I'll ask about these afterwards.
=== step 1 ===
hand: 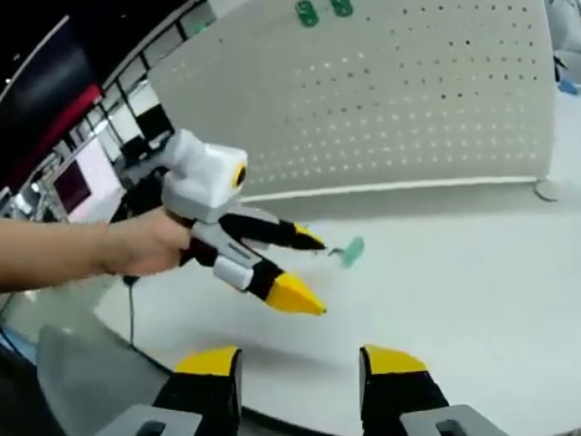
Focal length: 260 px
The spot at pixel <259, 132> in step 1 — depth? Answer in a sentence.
The picture puts the spot at pixel <259, 132> in step 1 at a depth of 0.466 m.
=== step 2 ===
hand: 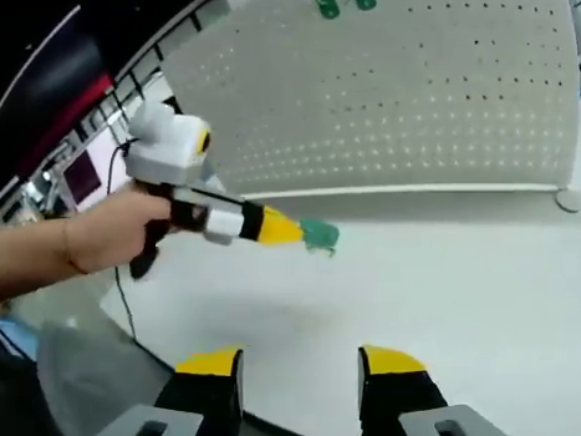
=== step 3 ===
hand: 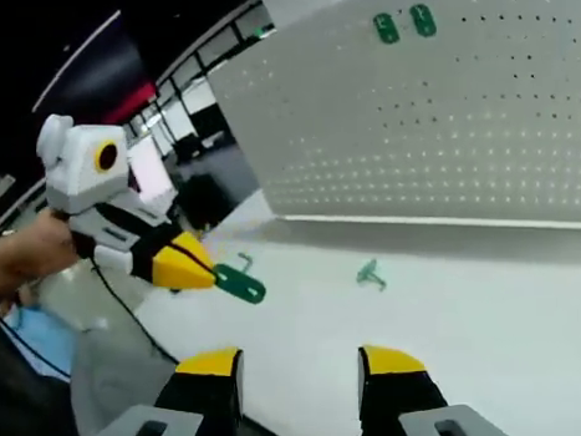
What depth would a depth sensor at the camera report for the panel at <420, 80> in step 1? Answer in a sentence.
The panel at <420, 80> in step 1 sits 0.300 m from the camera.
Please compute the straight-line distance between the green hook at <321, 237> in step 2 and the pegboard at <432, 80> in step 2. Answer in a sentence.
Measured point to point, the green hook at <321, 237> in step 2 and the pegboard at <432, 80> in step 2 are 0.259 m apart.
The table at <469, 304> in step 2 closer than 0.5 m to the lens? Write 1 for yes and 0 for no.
1
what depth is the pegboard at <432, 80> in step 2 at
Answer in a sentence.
The pegboard at <432, 80> in step 2 sits 0.282 m from the camera.
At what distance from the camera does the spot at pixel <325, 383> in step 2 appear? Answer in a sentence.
The range from the camera to the spot at pixel <325, 383> in step 2 is 0.223 m.
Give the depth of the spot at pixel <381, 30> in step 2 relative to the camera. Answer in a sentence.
Measured from the camera, the spot at pixel <381, 30> in step 2 is 0.266 m away.
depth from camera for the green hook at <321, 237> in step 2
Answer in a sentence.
The camera sees the green hook at <321, 237> in step 2 at a depth of 0.269 m.
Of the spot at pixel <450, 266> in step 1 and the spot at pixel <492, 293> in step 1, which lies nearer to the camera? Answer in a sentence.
Of the spot at pixel <450, 266> in step 1 and the spot at pixel <492, 293> in step 1, the shallower in depth is the spot at pixel <492, 293> in step 1.
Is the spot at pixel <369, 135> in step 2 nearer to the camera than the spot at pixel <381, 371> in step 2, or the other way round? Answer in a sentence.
When the spot at pixel <381, 371> in step 2 and the spot at pixel <369, 135> in step 2 are compared by distance to the camera, the closer is the spot at pixel <381, 371> in step 2.
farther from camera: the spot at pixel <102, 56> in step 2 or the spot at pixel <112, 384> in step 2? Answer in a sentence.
Checking the spot at pixel <102, 56> in step 2 against the spot at pixel <112, 384> in step 2, the farther from the camera turns out to be the spot at pixel <102, 56> in step 2.
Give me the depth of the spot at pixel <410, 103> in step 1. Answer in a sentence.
The distance between the camera and the spot at pixel <410, 103> in step 1 comes out to 0.329 m.
